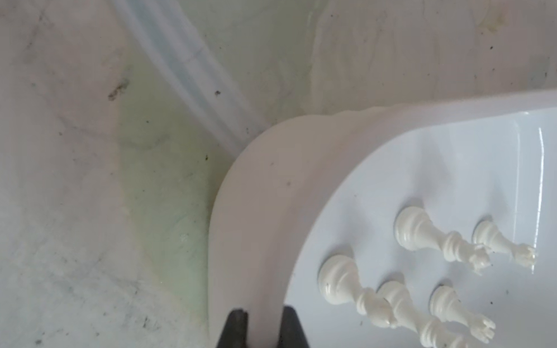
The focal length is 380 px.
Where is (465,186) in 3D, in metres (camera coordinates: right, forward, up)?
(0.097, 0.204, -0.005)

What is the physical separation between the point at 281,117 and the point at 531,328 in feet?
0.61

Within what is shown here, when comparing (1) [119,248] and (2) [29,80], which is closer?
(2) [29,80]

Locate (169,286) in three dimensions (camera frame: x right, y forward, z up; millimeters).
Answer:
(-39, 138, -36)

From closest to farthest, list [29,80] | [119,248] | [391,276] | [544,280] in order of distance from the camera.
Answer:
[29,80], [119,248], [391,276], [544,280]

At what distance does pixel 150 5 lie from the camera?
11.5 centimetres

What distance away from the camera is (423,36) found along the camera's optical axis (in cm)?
18.2

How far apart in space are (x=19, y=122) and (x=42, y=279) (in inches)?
1.76

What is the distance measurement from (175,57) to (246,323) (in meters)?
0.08

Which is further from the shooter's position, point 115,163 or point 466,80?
point 466,80

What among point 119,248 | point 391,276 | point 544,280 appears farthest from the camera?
point 544,280

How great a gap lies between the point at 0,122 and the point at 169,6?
59 mm

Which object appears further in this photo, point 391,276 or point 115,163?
point 391,276

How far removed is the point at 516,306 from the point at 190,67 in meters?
0.23

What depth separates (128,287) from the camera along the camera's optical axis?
13.1 centimetres

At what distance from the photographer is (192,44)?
4.90 inches

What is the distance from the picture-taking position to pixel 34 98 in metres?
0.10

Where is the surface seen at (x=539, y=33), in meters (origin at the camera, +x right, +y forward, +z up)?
(0.165, 0.235, 0.084)

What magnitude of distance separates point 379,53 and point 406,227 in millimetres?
76

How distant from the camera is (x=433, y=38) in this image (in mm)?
186

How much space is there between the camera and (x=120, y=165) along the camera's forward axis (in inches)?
4.79

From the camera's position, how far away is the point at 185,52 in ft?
0.41

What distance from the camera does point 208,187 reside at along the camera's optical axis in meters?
0.14
